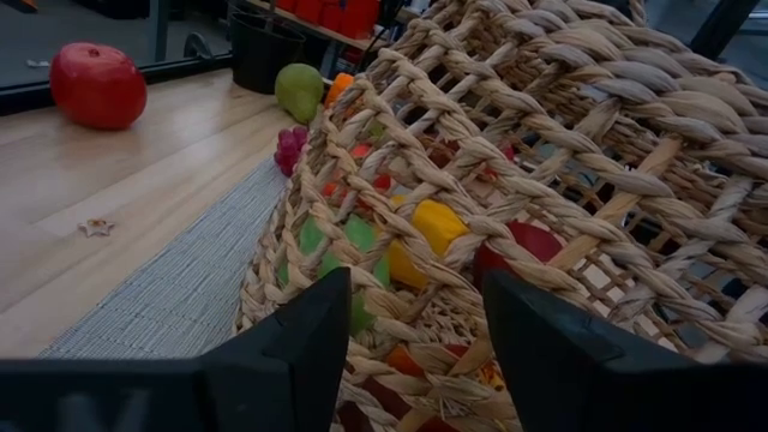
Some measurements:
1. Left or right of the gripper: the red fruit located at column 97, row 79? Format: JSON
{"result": "left"}
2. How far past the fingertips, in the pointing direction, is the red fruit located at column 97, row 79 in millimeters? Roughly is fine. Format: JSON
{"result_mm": 291}
